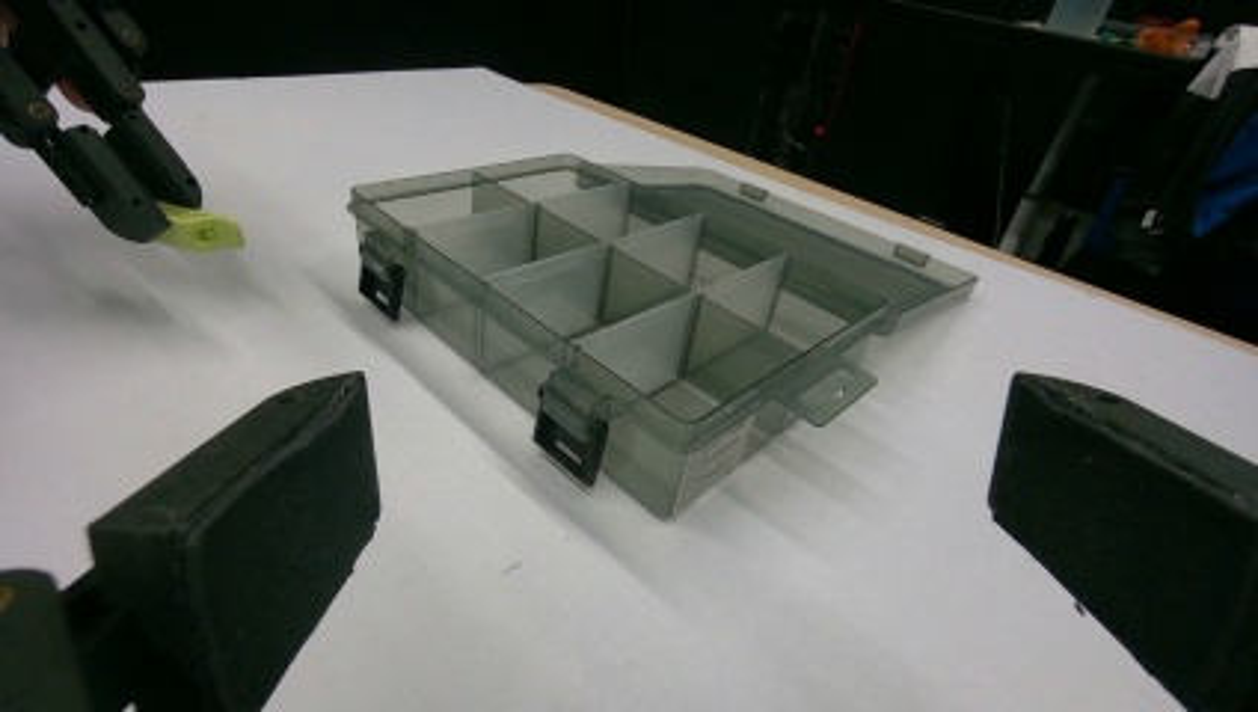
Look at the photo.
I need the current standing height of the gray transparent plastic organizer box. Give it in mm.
44 mm
